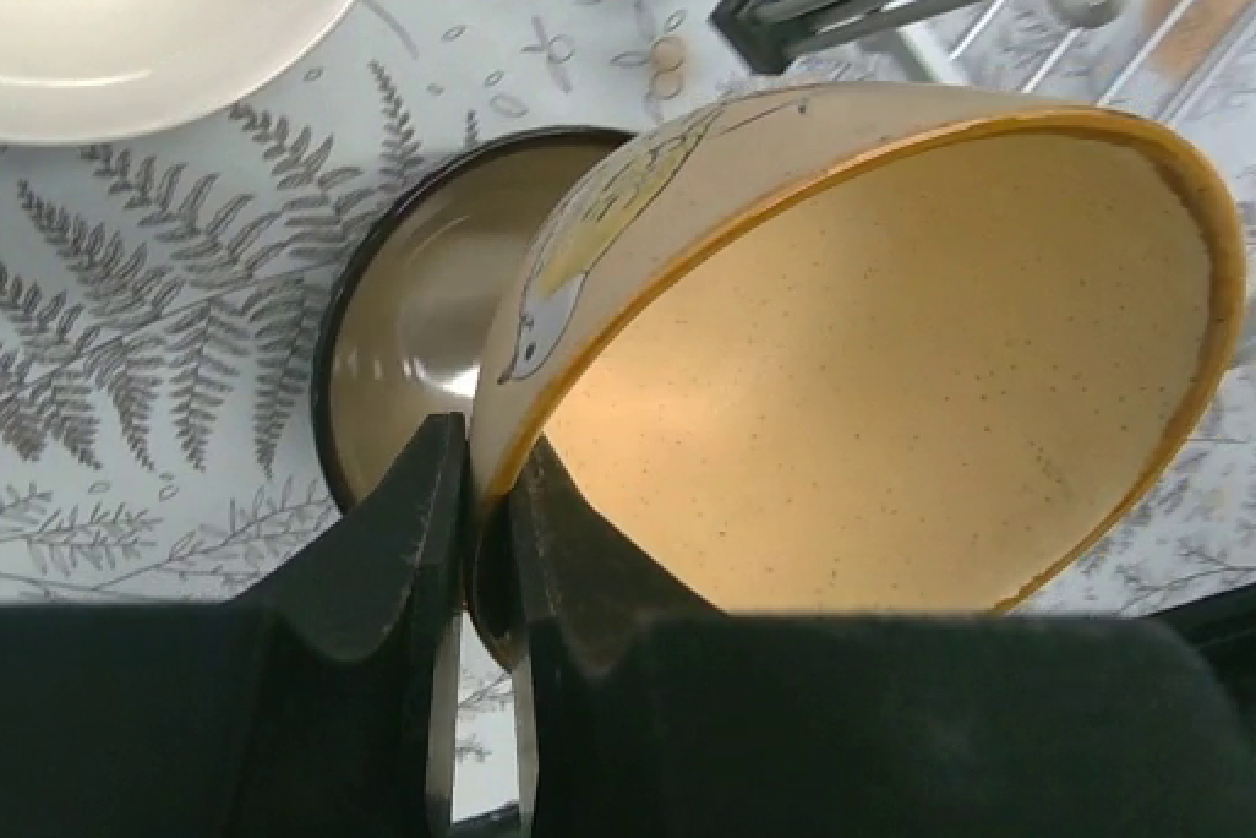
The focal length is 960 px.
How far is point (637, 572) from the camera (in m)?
0.087
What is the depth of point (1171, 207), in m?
0.123
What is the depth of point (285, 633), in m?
0.040
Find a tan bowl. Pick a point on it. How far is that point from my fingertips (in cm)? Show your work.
Where the fingertips would meet: at (483, 441), depth ≈ 14.9 cm
Tan bowl: at (863, 346), depth ≈ 16.9 cm
Forward = object depth - fingertip depth = 16.9 - 14.9 = 2.0 cm
Right of the fingertips ≈ 6.7 cm
Down from the fingertips ≈ -1.4 cm
Total distance = sqrt(forward^2 + right^2 + down^2) = sqrt(2.0^2 + 6.7^2 + (-1.4)^2) = 7.1 cm
